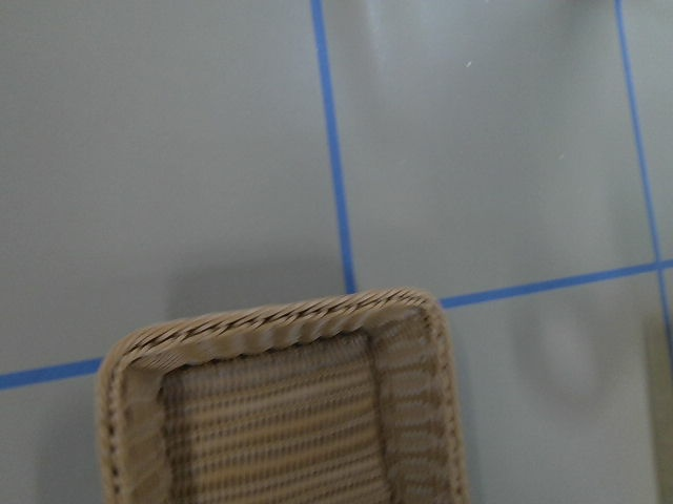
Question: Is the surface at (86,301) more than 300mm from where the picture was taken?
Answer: Yep.

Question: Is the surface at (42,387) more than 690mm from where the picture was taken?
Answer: Nope.

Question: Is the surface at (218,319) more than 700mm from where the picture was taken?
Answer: Nope.

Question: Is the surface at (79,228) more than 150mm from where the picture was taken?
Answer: Yep.

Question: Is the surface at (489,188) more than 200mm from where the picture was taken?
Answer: Yep.

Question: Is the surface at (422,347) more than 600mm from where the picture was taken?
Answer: Nope.

